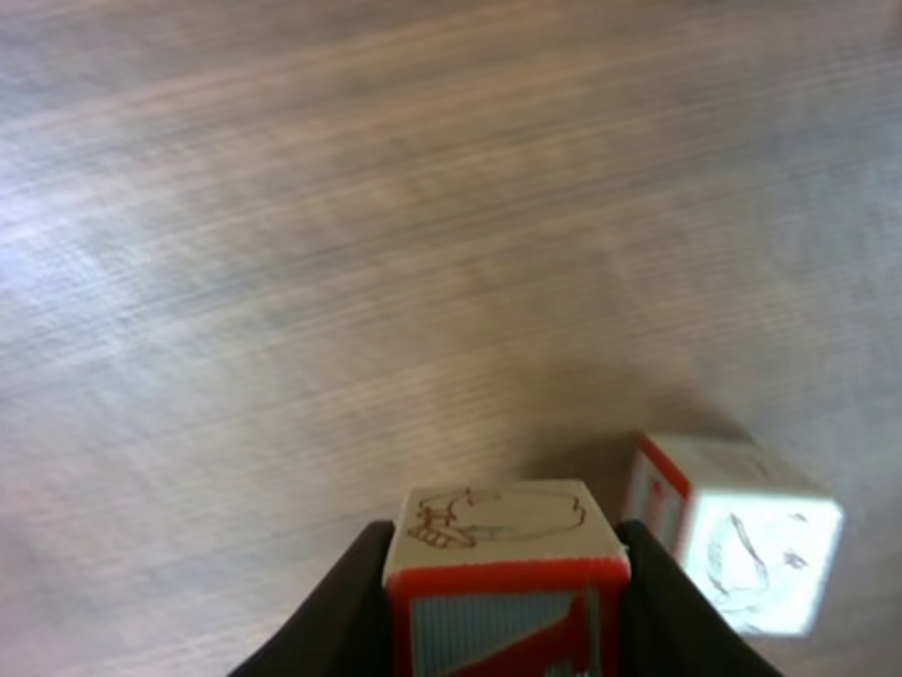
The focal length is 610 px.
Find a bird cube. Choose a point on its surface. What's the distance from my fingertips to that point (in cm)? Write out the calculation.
Where the fingertips would meet: at (508, 556), depth ≈ 9.5 cm
Bird cube: at (504, 580), depth ≈ 7.4 cm
Forward = object depth - fingertip depth = 7.4 - 9.5 = -2.1 cm
Right of the fingertips ≈ 0.0 cm
Down from the fingertips ≈ -0.5 cm
Distance = √(forward² + right² + down²) = √((-2.1)² + 0.0² + (-0.5)²) = 2.2 cm
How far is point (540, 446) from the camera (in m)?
0.136
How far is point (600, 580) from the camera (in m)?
0.075
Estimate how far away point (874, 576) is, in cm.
15.6
